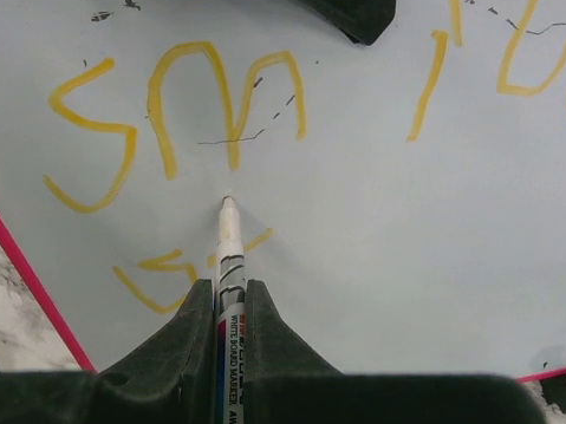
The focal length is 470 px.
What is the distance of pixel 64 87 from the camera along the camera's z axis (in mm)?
147

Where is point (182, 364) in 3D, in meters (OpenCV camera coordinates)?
(-0.018, 0.027, 0.080)

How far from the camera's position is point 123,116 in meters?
0.16

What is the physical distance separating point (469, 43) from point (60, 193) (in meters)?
0.16

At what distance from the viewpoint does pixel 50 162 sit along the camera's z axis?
16.0 centimetres

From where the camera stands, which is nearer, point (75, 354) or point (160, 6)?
point (160, 6)

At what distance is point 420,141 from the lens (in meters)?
0.19

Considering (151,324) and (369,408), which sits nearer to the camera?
(369,408)

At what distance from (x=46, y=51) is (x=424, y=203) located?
6.27 inches

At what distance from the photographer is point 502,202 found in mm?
219

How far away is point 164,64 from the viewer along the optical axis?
149mm

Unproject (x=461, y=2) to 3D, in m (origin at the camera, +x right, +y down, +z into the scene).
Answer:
(0.059, -0.069, 0.159)

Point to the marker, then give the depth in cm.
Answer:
(229,246), 15.7 cm

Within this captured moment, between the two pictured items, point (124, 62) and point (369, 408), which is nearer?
point (369, 408)

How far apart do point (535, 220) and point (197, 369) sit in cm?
20.7

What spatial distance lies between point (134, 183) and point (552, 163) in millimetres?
179

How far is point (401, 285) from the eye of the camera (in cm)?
23.9

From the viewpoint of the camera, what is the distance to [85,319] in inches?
8.11
